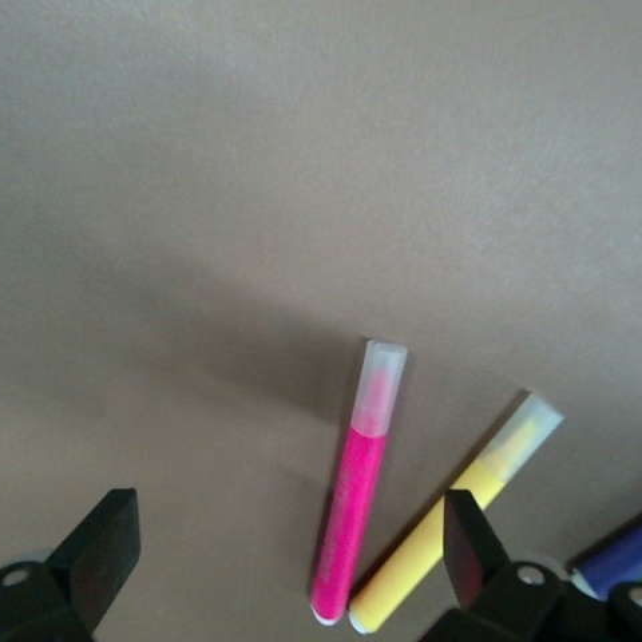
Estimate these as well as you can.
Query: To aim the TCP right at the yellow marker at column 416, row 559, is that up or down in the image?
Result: Down.
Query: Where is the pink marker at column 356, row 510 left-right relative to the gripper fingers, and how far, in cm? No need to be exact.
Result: Right 2 centimetres.
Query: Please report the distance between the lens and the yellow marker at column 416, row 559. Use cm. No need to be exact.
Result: 22 centimetres.
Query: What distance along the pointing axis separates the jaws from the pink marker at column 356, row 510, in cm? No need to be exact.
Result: 5 centimetres.
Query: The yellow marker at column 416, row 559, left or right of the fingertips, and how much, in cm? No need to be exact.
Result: Right 5 centimetres.
